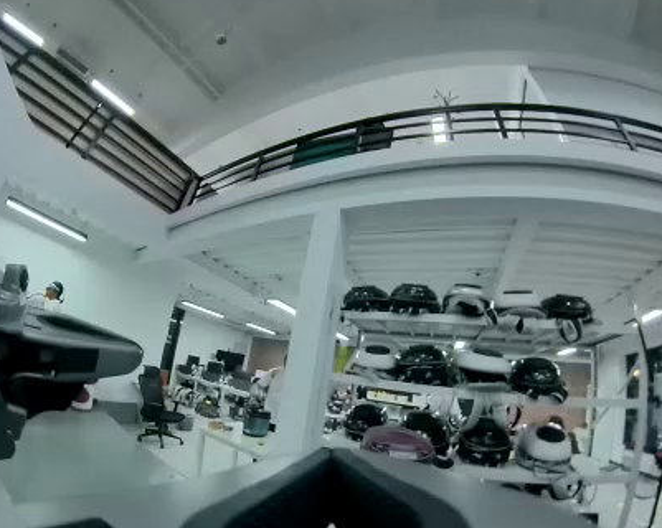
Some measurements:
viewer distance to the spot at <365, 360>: 1.4 meters
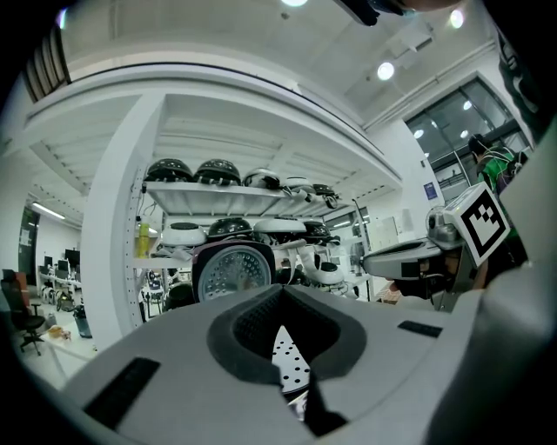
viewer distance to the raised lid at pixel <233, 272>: 0.3 meters
